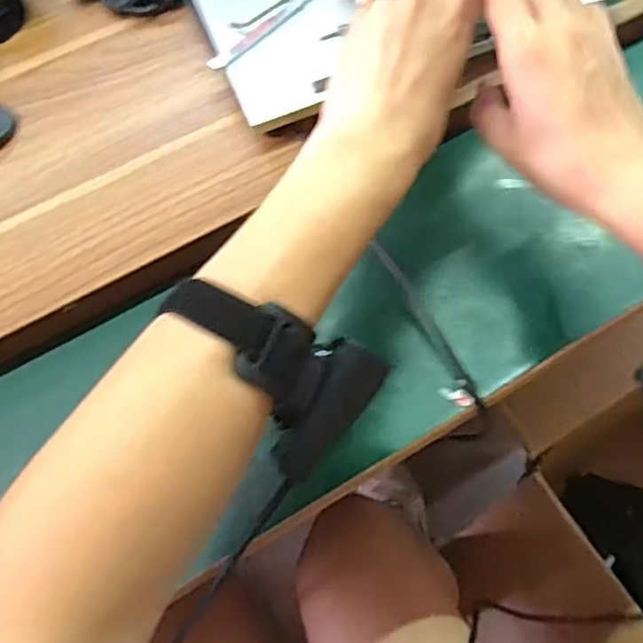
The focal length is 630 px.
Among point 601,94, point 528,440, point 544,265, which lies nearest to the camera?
point 601,94

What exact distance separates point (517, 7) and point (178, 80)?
0.959 ft

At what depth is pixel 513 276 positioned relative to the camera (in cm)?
41.7

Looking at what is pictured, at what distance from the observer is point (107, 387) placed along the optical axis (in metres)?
0.263

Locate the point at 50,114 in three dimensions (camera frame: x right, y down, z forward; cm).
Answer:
(-22.0, -17.0, 50.0)

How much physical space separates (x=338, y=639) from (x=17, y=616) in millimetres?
332

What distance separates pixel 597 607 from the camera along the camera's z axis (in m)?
0.640

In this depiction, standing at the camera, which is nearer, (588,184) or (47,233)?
(588,184)

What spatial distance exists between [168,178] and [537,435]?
47.8 centimetres

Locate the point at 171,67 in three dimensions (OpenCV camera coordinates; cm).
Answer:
(-12.5, -21.4, 50.7)

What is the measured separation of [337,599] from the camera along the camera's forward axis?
506 mm

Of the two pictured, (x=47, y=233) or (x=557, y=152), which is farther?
(x=47, y=233)

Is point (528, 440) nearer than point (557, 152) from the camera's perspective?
No

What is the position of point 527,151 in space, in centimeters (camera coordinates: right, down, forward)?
(11.1, -9.3, 32.6)

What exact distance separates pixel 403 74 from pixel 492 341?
6.75 inches

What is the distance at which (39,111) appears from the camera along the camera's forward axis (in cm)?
50.1

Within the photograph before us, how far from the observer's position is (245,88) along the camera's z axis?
0.446 m

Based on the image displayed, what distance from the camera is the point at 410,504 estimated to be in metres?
1.003

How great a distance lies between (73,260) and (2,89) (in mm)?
201

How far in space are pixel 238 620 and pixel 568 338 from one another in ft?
1.069

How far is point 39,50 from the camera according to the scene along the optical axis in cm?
53.7

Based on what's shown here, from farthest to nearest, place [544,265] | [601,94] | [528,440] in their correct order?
[528,440] → [544,265] → [601,94]

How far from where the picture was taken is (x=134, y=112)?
491mm
